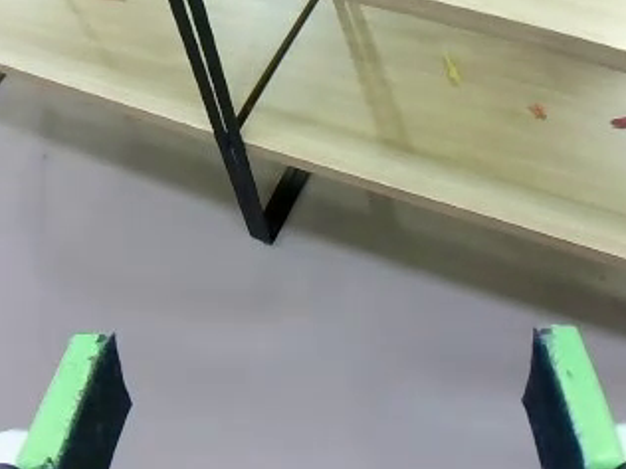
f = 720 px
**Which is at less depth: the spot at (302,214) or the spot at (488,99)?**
The spot at (488,99)

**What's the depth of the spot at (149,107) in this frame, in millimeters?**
549 millimeters

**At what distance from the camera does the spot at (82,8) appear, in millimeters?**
615 millimeters

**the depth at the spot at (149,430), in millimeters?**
590 millimeters

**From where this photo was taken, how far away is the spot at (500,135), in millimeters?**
503 millimeters

